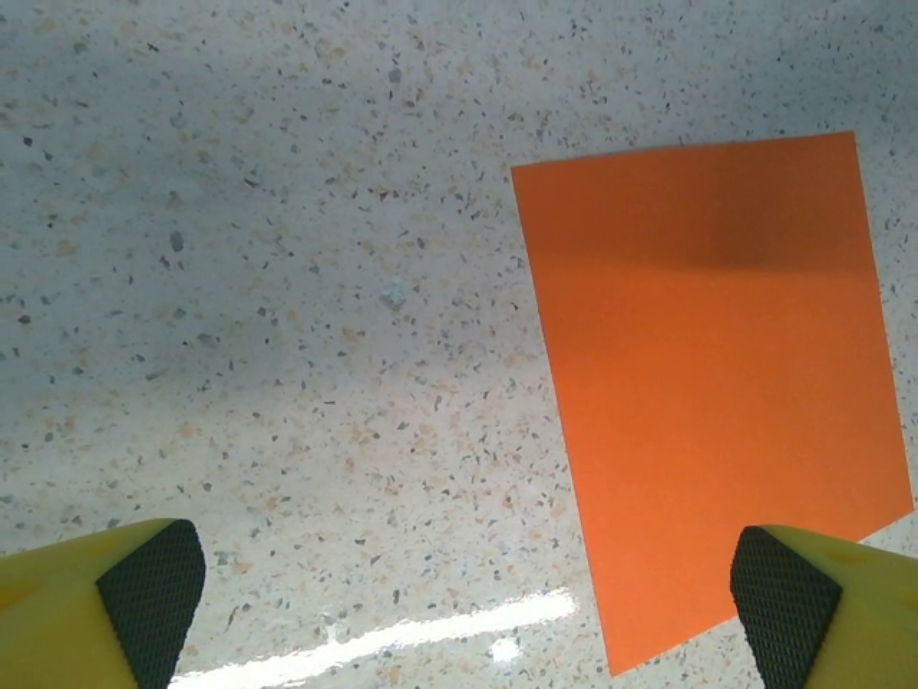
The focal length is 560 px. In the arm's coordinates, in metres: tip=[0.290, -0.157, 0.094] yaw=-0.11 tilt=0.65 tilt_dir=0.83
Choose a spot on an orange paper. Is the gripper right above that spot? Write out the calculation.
Orange paper: pixel (706, 273)
Where the gripper would land: (353, 465)
Gap right in the picture ≈ 0.143 m
Gap up in the picture ≈ 0.069 m
Picture right, in the arm's axes = (cos(yaw), sin(yaw)) = (cos(-0.11), sin(-0.11)) = (0.994, -0.110)
Picture up, in the arm's axes = (-sin(yaw), cos(yaw)) = (0.110, 0.994)
Move = gap right × picture right + gap up × picture up = 0.143 × (0.994, -0.110) + 0.069 × (0.110, 0.994) = (0.150, 0.053) m
Target = tip + move = (0.290, -0.157) + (0.150, 0.053) = (0.440, -0.104) m
Distance to move = √(0.150² + 0.053²) = 0.159 m
Lined up (within 0.02 m)? 0.159 ≥ 0.02, so no
